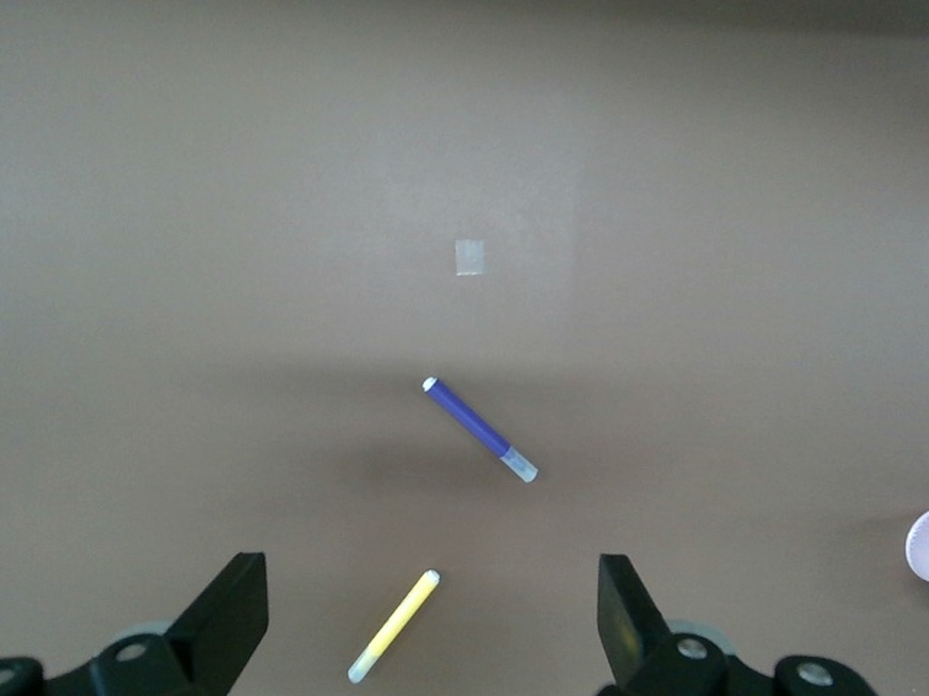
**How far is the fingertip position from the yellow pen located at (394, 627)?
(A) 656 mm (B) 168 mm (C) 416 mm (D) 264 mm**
(C) 416 mm

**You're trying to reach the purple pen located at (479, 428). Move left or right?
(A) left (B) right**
(B) right

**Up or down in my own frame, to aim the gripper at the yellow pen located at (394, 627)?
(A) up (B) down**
(B) down

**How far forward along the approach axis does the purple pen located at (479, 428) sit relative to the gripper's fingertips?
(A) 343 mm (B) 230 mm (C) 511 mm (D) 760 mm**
(A) 343 mm

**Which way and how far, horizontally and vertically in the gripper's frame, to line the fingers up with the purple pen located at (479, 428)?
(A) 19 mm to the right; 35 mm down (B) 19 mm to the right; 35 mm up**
(A) 19 mm to the right; 35 mm down

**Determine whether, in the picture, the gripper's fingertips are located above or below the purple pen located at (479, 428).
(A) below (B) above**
(A) below

